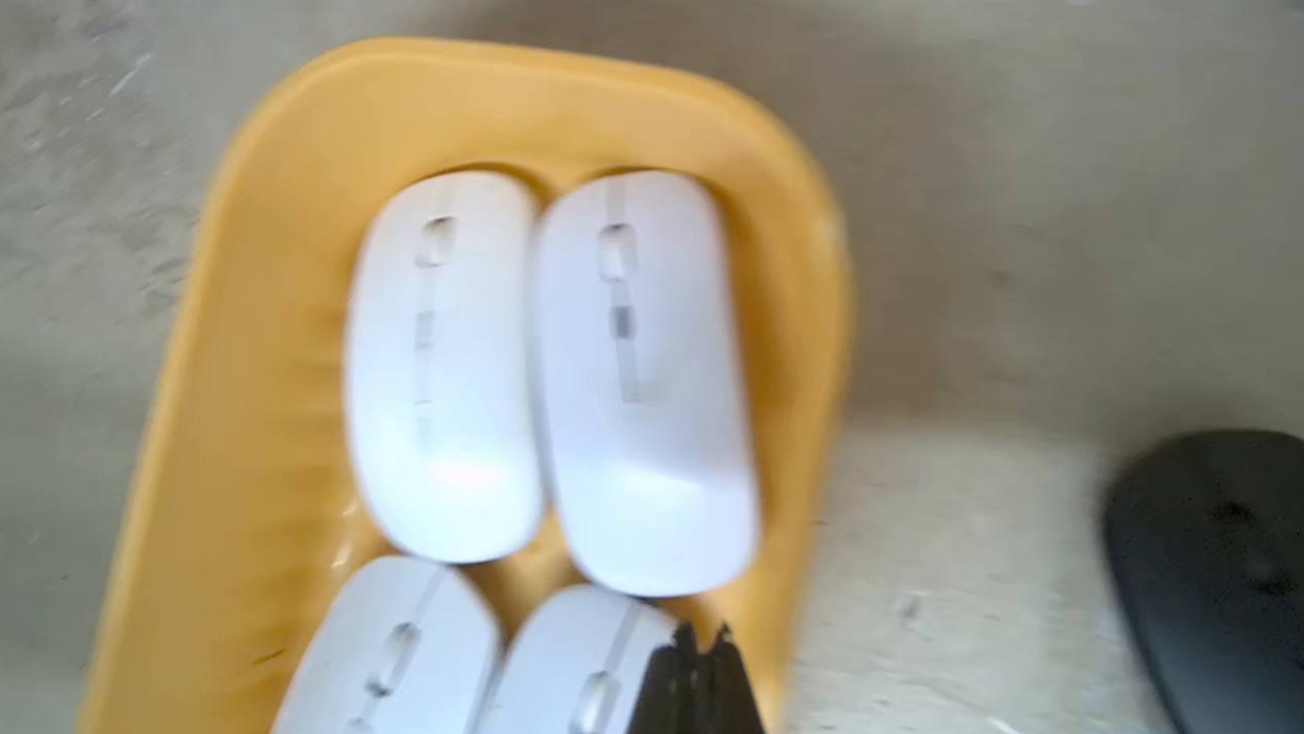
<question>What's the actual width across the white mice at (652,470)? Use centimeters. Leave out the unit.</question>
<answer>5.5</answer>
